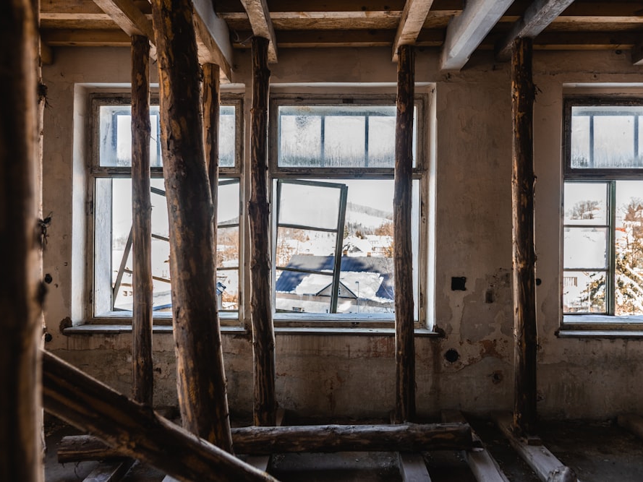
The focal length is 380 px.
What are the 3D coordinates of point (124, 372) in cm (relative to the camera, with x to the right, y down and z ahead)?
(-180, 120, 345)

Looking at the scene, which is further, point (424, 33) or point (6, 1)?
point (424, 33)

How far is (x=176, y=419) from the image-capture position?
10.6 ft

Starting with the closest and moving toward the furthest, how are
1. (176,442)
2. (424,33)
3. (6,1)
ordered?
(6,1), (176,442), (424,33)

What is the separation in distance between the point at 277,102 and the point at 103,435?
10.5 ft

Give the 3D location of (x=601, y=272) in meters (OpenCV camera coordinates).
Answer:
(2.69, 0.30, 3.70)

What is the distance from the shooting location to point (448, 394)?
3.42 metres

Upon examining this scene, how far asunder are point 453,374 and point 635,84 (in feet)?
10.2

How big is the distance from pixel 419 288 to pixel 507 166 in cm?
135

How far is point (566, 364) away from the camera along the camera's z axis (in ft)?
11.3

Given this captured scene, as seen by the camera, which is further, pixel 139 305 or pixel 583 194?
pixel 583 194

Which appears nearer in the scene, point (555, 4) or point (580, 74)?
point (555, 4)

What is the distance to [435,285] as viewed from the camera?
3.43 m

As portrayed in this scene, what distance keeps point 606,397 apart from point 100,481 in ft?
13.4

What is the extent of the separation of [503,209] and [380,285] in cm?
130

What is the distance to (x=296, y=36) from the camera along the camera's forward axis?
3.30m

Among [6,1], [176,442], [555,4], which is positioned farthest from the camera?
[555,4]

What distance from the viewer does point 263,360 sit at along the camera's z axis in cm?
299

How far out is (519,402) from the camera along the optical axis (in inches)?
117

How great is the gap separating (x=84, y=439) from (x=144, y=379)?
0.51m

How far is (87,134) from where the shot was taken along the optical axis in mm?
3588

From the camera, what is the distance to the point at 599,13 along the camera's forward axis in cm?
292

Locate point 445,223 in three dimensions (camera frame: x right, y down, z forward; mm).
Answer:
(1112, -156, 3424)
